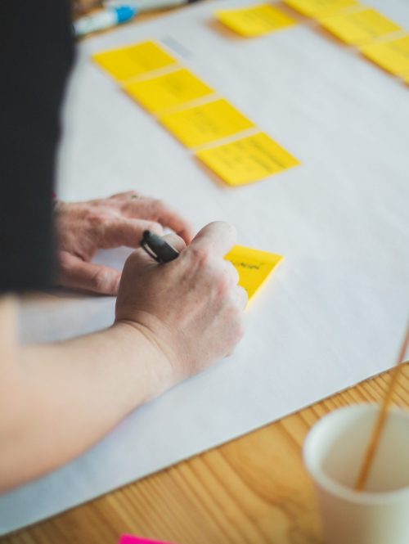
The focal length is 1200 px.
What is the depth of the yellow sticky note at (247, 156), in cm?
124.3
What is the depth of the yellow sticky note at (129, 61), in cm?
141.5
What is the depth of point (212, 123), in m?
1.297
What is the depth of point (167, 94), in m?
1.354
